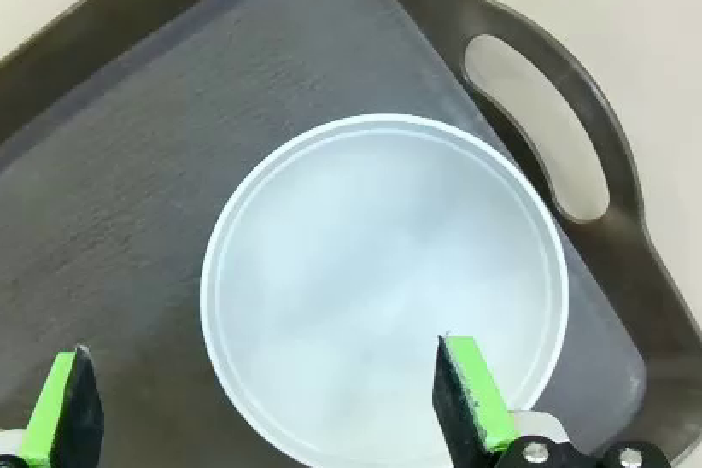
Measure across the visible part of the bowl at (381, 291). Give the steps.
Actual size ≈ 11.4 cm
Edge pixels: (236, 406), (528, 182)
Size in pixels = sqrt((528 - 236)^2 + (406 - 182)^2) = 368 px
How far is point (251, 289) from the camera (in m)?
0.21
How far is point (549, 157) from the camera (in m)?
0.24
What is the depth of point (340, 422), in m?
0.19
